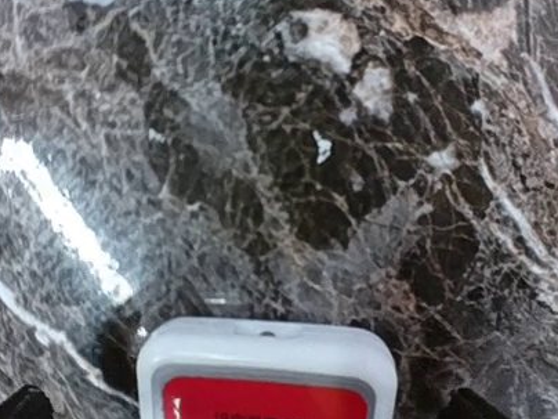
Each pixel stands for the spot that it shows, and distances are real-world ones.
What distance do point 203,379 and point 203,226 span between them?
33mm

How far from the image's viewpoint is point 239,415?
90 mm

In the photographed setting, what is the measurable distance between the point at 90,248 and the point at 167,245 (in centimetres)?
2.0

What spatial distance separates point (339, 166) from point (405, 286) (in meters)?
0.030

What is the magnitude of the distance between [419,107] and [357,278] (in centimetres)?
3.8

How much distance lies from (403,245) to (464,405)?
0.123 feet

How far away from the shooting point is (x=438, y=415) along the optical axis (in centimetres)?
10.4

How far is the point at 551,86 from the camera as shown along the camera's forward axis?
0.294 ft

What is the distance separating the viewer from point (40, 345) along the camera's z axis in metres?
0.111

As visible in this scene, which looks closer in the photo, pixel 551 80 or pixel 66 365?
pixel 551 80

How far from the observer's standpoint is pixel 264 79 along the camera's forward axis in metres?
0.095

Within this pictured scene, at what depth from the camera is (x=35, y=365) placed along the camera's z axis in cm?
11.2

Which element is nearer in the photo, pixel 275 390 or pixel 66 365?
pixel 275 390

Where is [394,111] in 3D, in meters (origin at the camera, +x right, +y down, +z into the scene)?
(0.024, -0.020, 0.094)

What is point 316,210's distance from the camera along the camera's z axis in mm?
98

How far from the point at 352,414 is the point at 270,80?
7.0 centimetres

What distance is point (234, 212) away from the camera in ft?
0.328

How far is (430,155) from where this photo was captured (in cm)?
9.5

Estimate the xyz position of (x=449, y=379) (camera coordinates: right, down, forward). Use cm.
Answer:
(4.0, 4.0, 10.2)

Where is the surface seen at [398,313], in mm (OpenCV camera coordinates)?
(26, 23, 100)
